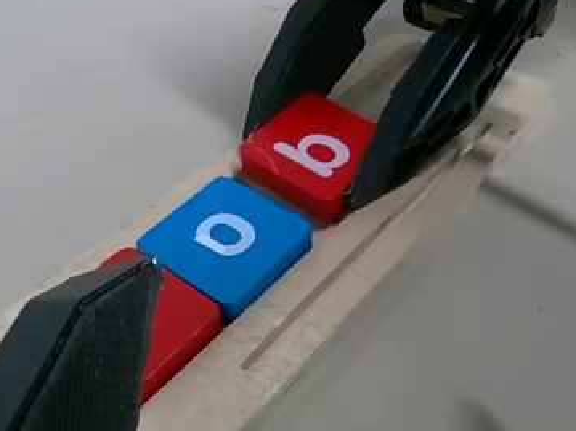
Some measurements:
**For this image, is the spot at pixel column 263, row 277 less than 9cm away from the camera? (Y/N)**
N

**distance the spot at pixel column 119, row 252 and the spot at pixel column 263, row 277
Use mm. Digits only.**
34

